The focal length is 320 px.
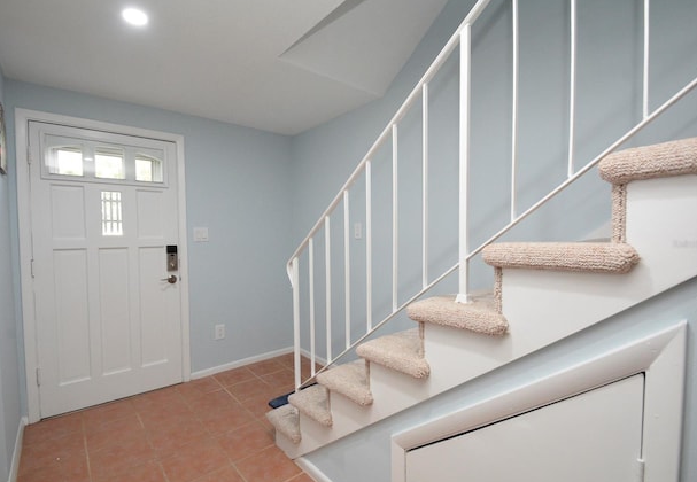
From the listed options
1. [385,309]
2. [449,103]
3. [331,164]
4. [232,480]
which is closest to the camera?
[232,480]

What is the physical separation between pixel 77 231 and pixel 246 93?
5.25ft

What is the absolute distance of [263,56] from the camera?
1946mm

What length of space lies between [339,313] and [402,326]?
730 millimetres

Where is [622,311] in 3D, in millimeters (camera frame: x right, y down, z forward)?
(632, 163, 734)

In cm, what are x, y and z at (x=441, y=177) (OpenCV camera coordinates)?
(61, -42, 210)

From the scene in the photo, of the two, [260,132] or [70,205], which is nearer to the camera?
[70,205]

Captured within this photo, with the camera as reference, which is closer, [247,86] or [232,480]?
[232,480]

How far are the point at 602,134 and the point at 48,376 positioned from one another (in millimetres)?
3669

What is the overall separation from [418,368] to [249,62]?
6.56 ft

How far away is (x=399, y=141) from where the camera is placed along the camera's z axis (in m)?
2.32

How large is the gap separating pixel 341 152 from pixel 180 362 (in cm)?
233

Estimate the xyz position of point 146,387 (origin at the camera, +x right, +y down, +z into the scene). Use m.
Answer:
(-1.67, 1.21, 2.60)

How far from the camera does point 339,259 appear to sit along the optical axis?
9.55 feet

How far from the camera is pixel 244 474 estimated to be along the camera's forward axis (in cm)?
172

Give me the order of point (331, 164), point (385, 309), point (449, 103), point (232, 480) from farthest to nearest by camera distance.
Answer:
point (331, 164) → point (385, 309) → point (449, 103) → point (232, 480)

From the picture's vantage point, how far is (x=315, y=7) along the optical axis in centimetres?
156

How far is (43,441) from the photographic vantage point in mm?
1987

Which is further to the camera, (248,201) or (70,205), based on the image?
(248,201)

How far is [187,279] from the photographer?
278cm

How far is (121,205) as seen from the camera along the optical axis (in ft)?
8.13

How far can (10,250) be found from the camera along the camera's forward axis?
6.69 ft

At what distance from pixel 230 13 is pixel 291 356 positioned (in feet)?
9.68
